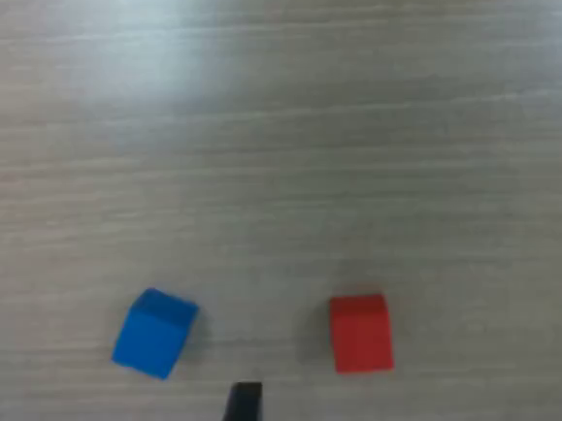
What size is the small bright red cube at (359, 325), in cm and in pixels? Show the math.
Physical span ~ 3.3 cm
Edge pixels: (357, 296), (364, 371)
Span in the image = sqrt((364 - 357)**2 + (371 - 296)**2) = 75 px
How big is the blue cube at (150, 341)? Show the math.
Physical span ~ 3.5 cm
Edge pixels: (139, 370), (169, 295)
Span in the image = sqrt((169 - 139)**2 + (370 - 295)**2) = 81 px
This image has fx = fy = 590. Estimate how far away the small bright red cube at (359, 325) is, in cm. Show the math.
Depth = focal length * physical span / span in the image = 590 * 3.3 / 75 = 26.0 cm
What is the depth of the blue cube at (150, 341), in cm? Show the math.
Depth = focal length * physical span / span in the image = 590 * 3.5 / 81 = 25.5 cm
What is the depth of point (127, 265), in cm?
27.4
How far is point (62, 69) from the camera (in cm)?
26.2
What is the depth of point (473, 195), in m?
0.27
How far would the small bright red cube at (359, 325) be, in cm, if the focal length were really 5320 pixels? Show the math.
Depth = focal length * physical span / span in the image = 5320 * 3.3 / 75 = 234.1 cm
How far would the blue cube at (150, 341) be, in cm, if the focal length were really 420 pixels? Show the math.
Depth = focal length * physical span / span in the image = 420 * 3.5 / 81 = 18.1 cm
